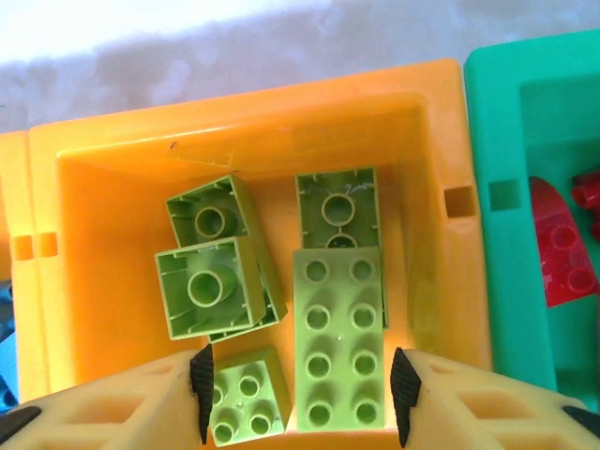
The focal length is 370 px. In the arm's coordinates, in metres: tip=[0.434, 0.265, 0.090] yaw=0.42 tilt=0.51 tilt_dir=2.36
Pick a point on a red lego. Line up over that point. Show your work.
Red lego: at (569, 277)
Going straight down, the gripper lands at: (322, 330)
Gap right in the image ~ 0.089 m
Gap up in the image ~ 0.018 m
Image right, in the arm's axes = (cos(yaw), sin(yaw)) = (cos(0.42), sin(0.42)) = (0.913, 0.408)
Image up, in the arm's axes = (-sin(yaw), cos(yaw)) = (-0.408, 0.913)
Move = gap right * image right + gap up * image up = 0.089 * (0.913, 0.408) + 0.018 * (-0.408, 0.913) = (0.074, 0.053) m
Target = tip + move = (0.434, 0.265) + (0.074, 0.053) = (0.508, 0.318) m
Distance to move = sqrt(0.074**2 + 0.053**2) = 0.091 m
Lined up before moving (within 0.02 m)? 0.091 >= 0.02, so no
